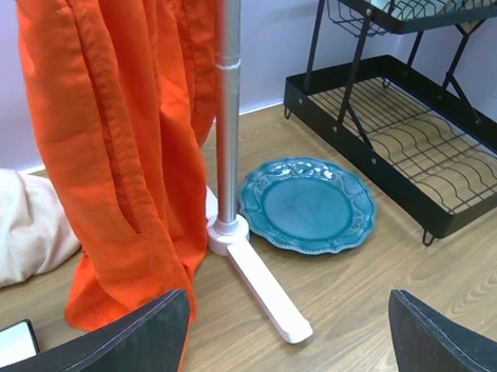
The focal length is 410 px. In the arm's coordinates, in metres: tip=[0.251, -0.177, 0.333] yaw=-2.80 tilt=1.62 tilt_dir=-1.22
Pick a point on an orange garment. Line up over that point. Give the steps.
Orange garment: pixel (140, 239)
Where the gripper would land: below the image
Error right in the image ≈ -0.100 m
Error up in the image ≈ 0.124 m
Image right, in the arm's axes = (cos(yaw), sin(yaw)) = (cos(-2.80), sin(-2.80)) = (-0.942, -0.335)
Image up, in the arm's axes = (-sin(yaw), cos(yaw)) = (0.335, -0.942)
Move = error right * image right + error up * image up = -0.100 * (-0.942, -0.335) + 0.124 * (0.335, -0.942) = (0.136, -0.083) m
New position = tip + move = (0.251, -0.177) + (0.136, -0.083) = (0.387, -0.260) m
Length of the move = sqrt(0.136^2 + (-0.083)^2) = 0.159 m
Lined up before the move (within 0.02 m)? 0.159 >= 0.02, so no
